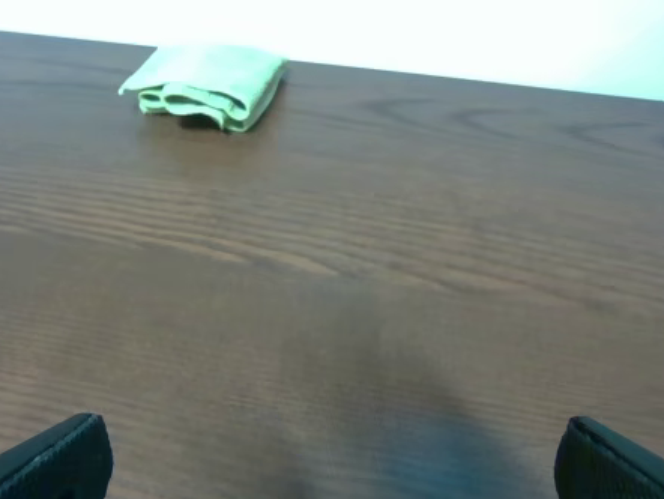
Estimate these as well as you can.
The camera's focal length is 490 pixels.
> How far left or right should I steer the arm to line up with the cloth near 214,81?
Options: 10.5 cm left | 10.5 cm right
10.5 cm left
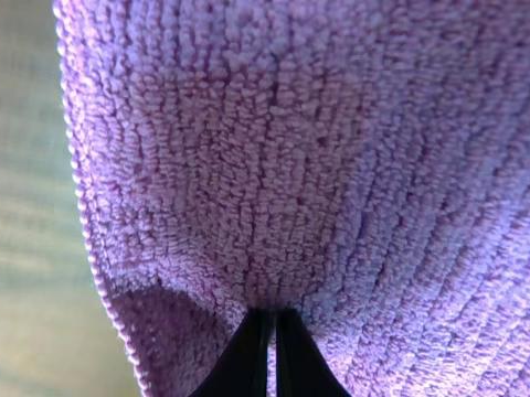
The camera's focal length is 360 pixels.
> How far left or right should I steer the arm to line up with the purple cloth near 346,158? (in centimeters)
1.5 cm right.
